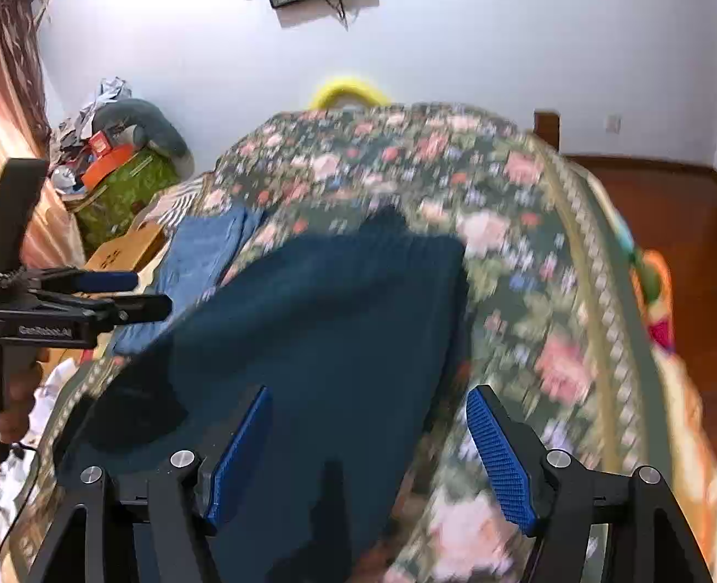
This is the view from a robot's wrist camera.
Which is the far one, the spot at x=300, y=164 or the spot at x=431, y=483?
I'd go with the spot at x=300, y=164.
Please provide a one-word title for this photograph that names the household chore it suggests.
Laundry
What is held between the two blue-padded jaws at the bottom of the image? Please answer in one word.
Nothing
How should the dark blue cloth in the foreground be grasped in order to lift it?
Gently pinch an edge or fold.
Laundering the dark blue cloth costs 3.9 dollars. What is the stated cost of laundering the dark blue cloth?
3.9 dollars
